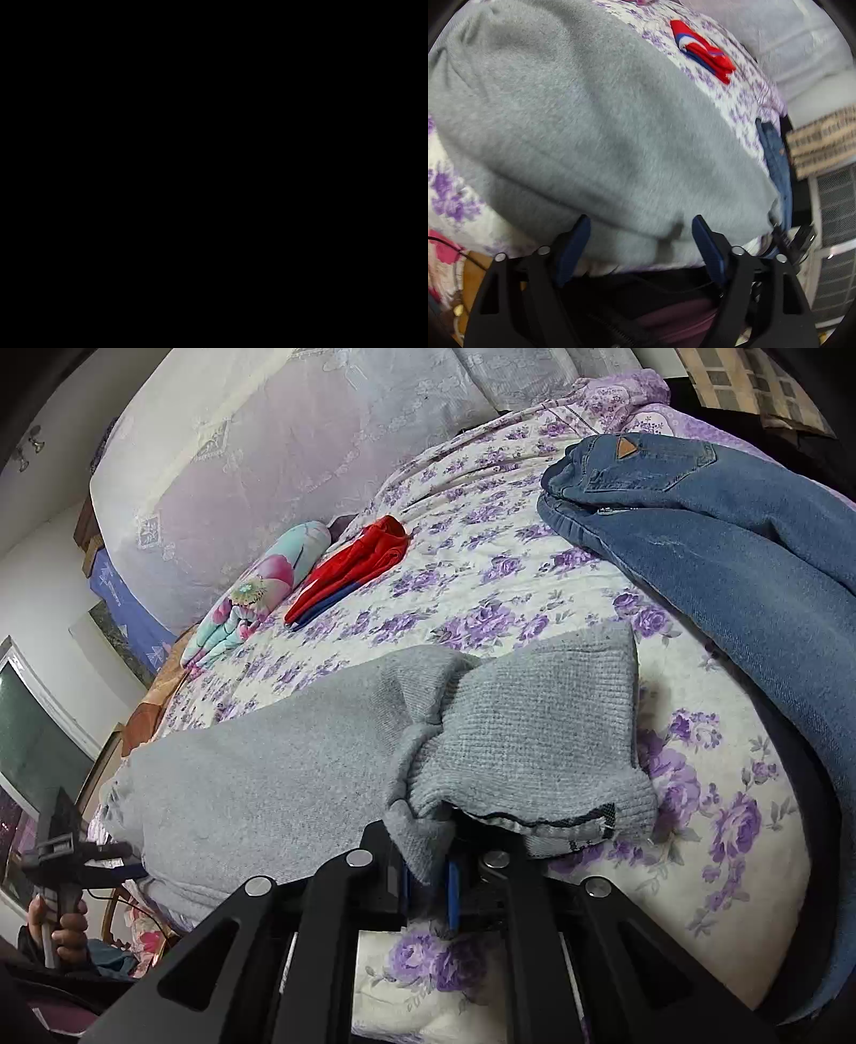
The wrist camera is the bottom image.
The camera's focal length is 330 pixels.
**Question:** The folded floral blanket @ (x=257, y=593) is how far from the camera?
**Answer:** 23.9 in

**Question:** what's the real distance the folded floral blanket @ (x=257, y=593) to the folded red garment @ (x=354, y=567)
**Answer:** 12.3 in

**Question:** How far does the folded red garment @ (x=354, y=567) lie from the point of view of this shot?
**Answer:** 17.3 in

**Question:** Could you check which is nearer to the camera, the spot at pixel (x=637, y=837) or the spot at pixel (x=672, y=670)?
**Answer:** the spot at pixel (x=637, y=837)

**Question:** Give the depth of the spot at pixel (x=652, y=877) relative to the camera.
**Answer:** 3.0 in

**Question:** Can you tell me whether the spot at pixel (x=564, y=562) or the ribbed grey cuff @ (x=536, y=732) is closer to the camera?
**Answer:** the ribbed grey cuff @ (x=536, y=732)

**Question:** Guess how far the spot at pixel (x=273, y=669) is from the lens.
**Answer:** 16.5 in

